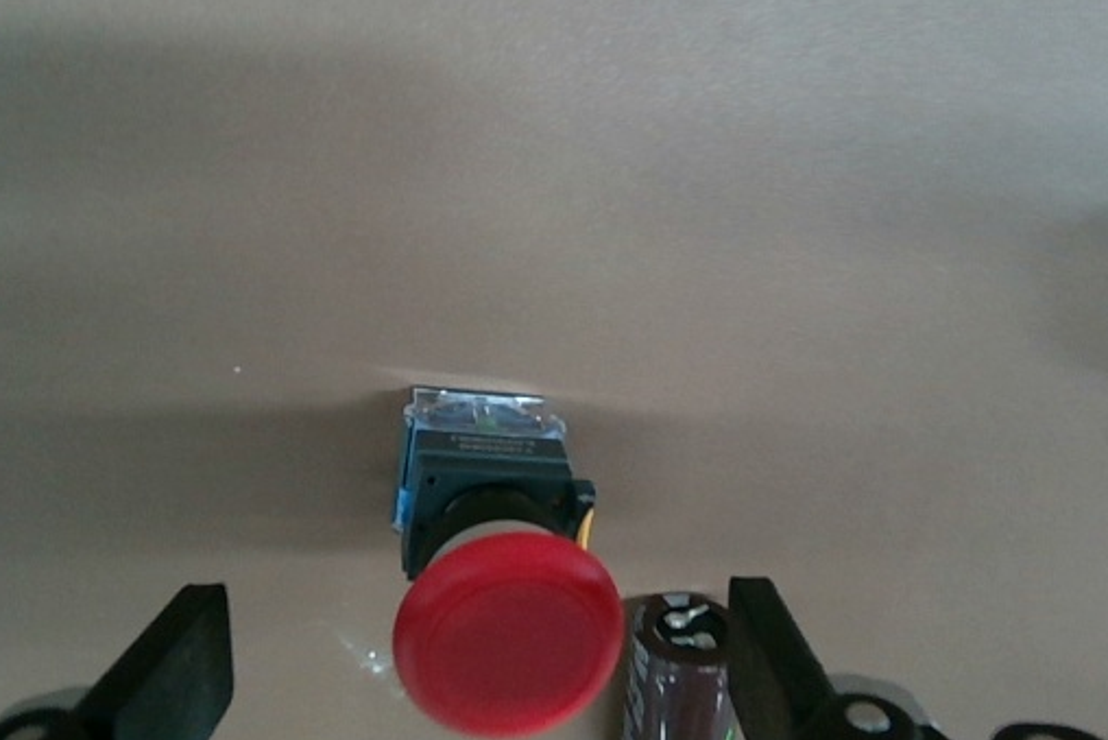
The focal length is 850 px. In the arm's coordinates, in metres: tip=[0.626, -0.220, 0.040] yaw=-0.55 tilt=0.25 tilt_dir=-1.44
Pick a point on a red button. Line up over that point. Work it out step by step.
Red button: at (507, 629)
Going straight down, the gripper lands at: (483, 600)
Offset right in the image ≈ 0.002 m
Offset up in the image ≈ 0.013 m (measured parallel to the ground, though from here the point appears below the landing spot)
Image right, in the arm's axes = (cos(yaw), sin(yaw)) = (cos(-0.55), sin(-0.55)) = (0.853, -0.523)
Image up, in the arm's axes = (-sin(yaw), cos(yaw)) = (0.523, 0.853)
Move = offset right × image right + offset up × image up = 0.002 × (0.853, -0.523) + 0.013 × (0.523, 0.853) = (0.009, 0.010) m
New position = tip + move = (0.626, -0.220) + (0.009, 0.010) = (0.635, -0.210) m
Distance to move = √(0.009² + 0.010²) = 0.013 m
Lined up to begin with (within 0.02 m)? 0.013 < 0.02, so yes
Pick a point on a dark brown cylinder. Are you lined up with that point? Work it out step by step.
Dark brown cylinder: at (672, 701)
Going straight down, the gripper lands at: (483, 600)
Offset right in the image ≈ 0.049 m
Offset up in the image ≈ -0.059 m
Image right, in the arm's axes = (cos(yaw), sin(yaw)) = (cos(-0.55), sin(-0.55)) = (0.853, -0.523)
Image up, in the arm's axes = (-sin(yaw), cos(yaw)) = (0.523, 0.853)
Move = offset right × image right + offset up × image up = 0.049 × (0.853, -0.523) + (-0.059) × (0.523, 0.853) = (0.011, -0.076) m
New position = tip + move = (0.626, -0.220) + (0.011, -0.076) = (0.637, -0.296) m
Distance to move = √(0.011² + (-0.076)²) = 0.077 m
Lined up (within 0.02 m)? 0.077 ≥ 0.02, so no
